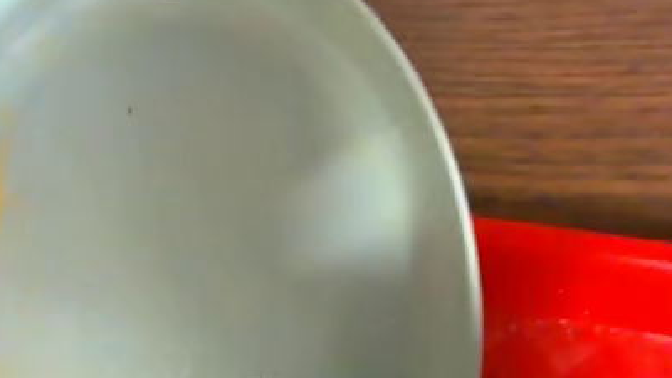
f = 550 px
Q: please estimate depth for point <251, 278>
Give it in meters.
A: 0.122 m
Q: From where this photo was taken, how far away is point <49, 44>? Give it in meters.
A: 0.145 m
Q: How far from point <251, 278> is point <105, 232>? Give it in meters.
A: 0.041 m
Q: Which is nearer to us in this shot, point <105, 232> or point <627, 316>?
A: point <627, 316>
